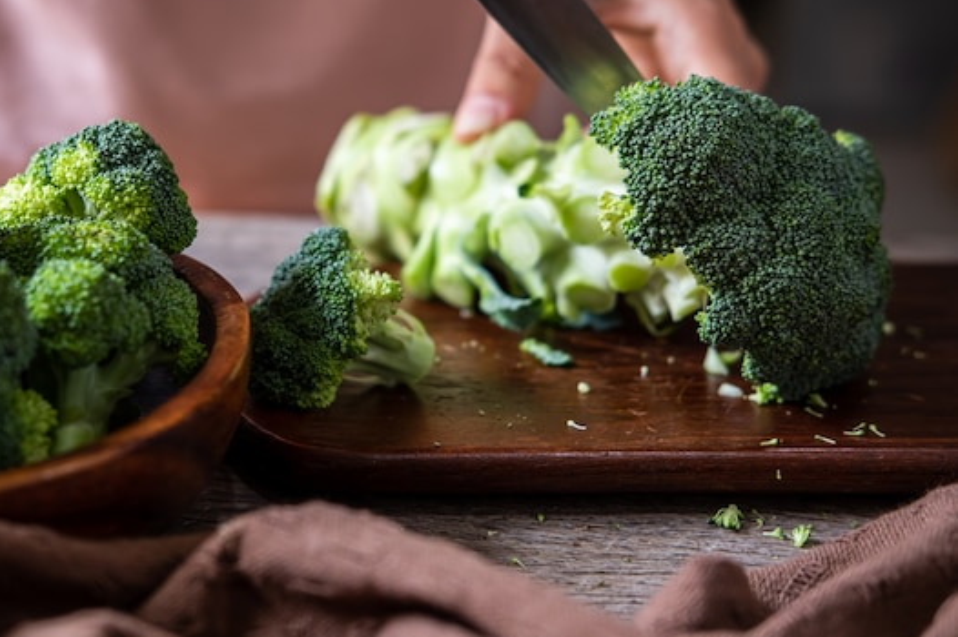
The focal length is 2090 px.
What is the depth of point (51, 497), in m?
0.506
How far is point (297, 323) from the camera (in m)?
0.632
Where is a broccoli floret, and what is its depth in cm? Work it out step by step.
Location: (758, 222)
Edges: (638, 84), (867, 364)
Apparent size = √((867 - 638)² + (364 - 84)²) = 362 px
True size ≈ 11.0 cm
Depth = focal length · true size / apparent size = 2090 · 11.0 / 362 = 63.5 cm
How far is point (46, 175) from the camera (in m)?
0.611
